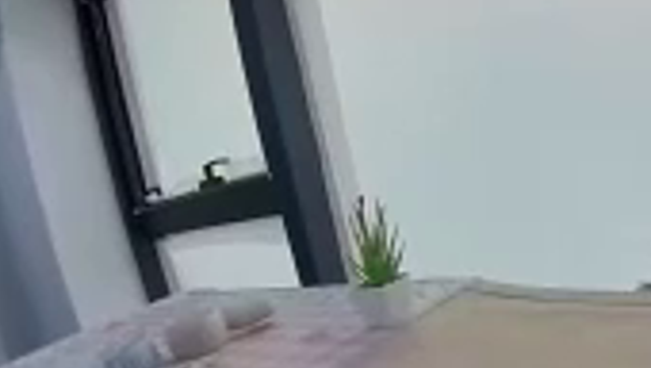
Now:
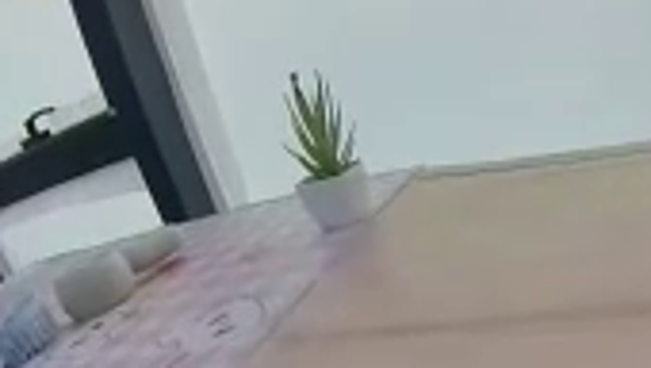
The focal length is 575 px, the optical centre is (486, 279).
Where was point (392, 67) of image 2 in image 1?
[501, 171]
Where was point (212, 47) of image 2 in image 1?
[357, 131]
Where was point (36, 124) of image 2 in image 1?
[213, 170]
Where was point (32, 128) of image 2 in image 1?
[209, 172]
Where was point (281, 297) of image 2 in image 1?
out of view
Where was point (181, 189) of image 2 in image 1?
[316, 253]
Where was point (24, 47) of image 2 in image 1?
[210, 102]
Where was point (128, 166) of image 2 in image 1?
[277, 223]
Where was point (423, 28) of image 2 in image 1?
[530, 139]
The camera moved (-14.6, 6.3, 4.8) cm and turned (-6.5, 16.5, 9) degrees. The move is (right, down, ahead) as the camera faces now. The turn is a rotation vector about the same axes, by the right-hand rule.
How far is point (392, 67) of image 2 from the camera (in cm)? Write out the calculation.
Same point in image 1: (501, 171)
Lens distortion: too large to triangulate
Estimated depth ≈ 92.0 cm
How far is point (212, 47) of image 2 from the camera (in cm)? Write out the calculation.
Same point in image 1: (357, 131)
Lens distortion: too large to triangulate
Estimated depth ≈ 99.4 cm
